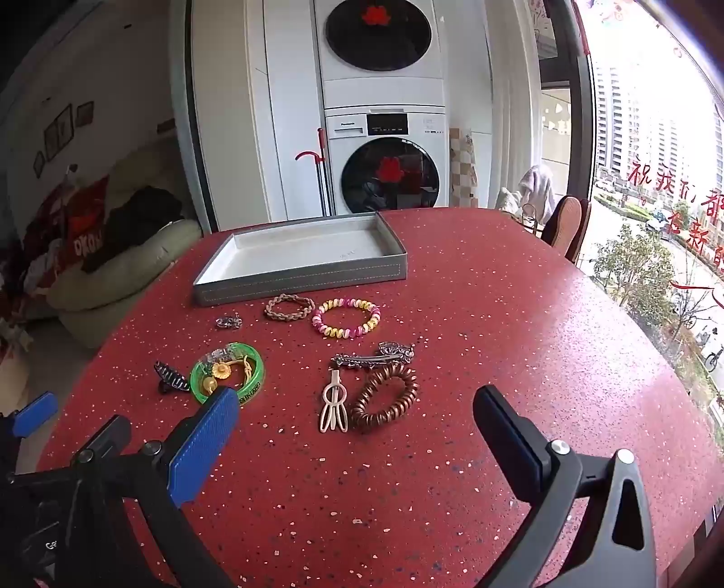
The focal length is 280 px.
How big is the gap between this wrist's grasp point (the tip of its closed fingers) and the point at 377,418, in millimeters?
73

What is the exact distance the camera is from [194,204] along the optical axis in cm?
107.8

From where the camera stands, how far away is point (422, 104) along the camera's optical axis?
1.045m

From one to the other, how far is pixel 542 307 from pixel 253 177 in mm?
1115

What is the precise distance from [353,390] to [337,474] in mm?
76

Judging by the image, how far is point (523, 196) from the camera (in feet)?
2.667

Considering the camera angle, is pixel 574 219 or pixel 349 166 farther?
pixel 349 166

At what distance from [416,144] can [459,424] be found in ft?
4.409

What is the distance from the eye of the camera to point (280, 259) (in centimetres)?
44.6

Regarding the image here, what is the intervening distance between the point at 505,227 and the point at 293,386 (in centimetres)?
52.9

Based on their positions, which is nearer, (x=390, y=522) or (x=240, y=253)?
(x=390, y=522)

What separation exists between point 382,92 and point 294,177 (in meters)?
0.629

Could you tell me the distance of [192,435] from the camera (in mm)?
72

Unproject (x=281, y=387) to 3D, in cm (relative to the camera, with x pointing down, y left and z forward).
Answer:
(6.9, 6.4, 23.2)

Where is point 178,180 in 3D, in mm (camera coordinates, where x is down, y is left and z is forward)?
(-726, 991, 1218)

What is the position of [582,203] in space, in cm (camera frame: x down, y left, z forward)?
(-34.6, -74.9, 63.6)

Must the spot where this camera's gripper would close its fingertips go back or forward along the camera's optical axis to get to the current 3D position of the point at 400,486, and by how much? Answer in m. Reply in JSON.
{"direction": "forward", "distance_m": 0.024}

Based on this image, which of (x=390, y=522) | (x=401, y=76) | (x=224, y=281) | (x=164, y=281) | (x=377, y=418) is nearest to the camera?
(x=390, y=522)

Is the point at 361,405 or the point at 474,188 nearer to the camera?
the point at 361,405

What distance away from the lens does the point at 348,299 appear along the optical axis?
1.105ft

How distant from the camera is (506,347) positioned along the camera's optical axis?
0.245m

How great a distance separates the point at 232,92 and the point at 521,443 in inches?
50.40

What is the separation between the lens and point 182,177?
1222 millimetres

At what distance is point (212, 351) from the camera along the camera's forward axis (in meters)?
0.276

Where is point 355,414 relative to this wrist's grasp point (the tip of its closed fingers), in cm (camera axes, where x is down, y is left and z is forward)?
(4.0, 0.1, 6.5)

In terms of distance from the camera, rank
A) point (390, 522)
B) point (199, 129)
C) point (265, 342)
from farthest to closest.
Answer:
point (199, 129), point (265, 342), point (390, 522)

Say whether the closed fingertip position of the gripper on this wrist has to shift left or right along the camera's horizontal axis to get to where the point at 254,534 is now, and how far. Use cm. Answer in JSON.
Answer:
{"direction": "left", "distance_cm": 6.5}
